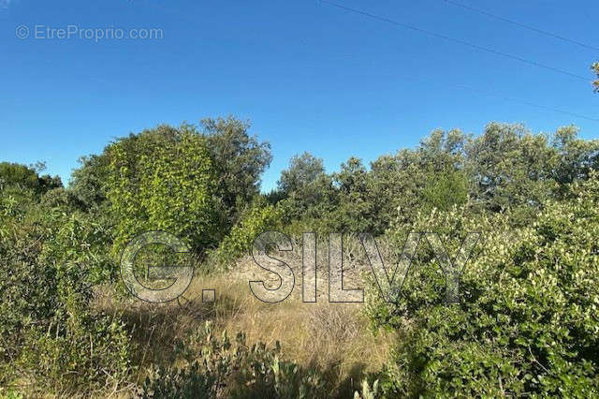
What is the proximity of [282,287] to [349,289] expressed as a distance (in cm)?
136

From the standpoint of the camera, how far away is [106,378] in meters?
2.73

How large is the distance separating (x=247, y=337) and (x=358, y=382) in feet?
4.41

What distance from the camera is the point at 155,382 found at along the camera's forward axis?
2.17m

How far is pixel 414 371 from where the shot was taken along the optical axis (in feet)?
9.23

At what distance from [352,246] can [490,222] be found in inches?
188

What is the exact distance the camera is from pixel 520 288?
2227 mm

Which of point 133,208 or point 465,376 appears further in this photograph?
point 133,208

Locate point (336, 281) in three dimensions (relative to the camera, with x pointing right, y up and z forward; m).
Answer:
(0.77, -1.70, 7.48)

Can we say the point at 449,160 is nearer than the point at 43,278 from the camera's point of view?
No

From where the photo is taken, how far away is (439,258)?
10.4 ft

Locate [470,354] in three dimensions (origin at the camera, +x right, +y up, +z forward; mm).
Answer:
(1064, -965, 2246)

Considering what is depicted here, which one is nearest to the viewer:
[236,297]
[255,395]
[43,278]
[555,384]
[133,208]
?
[555,384]

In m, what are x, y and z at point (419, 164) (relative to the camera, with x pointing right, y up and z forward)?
(5.83, 1.70, 17.48)

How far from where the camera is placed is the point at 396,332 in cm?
395

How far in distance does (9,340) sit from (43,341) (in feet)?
1.19

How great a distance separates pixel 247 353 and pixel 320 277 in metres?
5.25

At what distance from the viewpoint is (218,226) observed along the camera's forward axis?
8578 mm

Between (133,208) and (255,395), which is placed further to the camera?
(133,208)

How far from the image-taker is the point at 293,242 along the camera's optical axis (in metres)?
9.05

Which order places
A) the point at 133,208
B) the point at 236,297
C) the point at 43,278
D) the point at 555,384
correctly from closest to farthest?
1. the point at 555,384
2. the point at 43,278
3. the point at 236,297
4. the point at 133,208

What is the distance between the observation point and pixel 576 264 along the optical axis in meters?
2.29

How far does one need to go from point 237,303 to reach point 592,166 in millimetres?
16091
